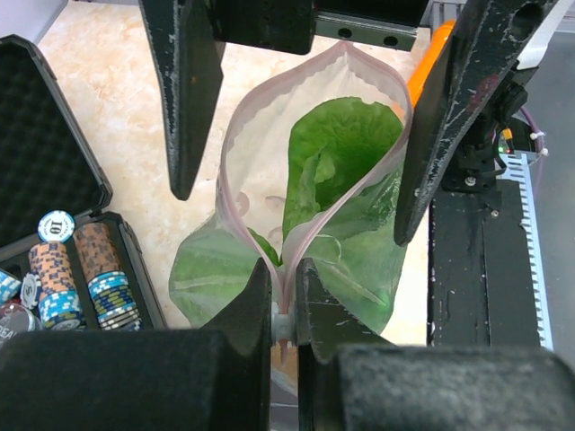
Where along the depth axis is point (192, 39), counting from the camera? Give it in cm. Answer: 13 centimetres
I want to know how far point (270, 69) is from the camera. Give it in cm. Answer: 65 centimetres
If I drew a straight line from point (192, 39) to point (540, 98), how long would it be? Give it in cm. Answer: 64 centimetres
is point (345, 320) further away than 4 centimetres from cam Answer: yes
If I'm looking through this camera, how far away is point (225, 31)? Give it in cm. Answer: 17 centimetres
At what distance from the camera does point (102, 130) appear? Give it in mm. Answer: 602 millimetres
